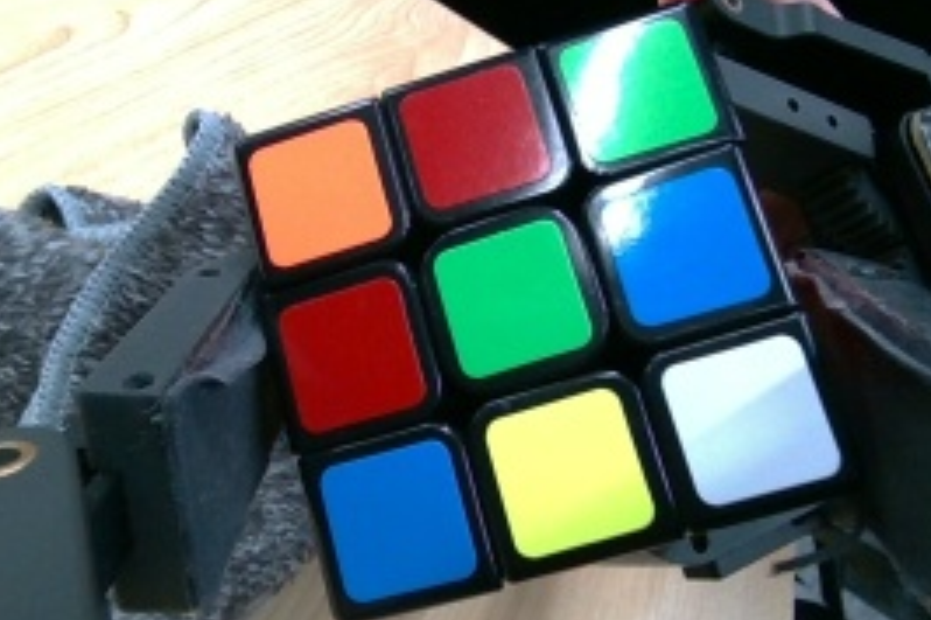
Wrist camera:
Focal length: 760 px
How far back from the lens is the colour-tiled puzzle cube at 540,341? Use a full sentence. In camera coordinates, the colour-tiled puzzle cube at 540,341 has a depth of 0.097 m.
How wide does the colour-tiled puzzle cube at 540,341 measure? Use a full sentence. A grasp on the colour-tiled puzzle cube at 540,341 requires a jaw opening of about 0.062 m.
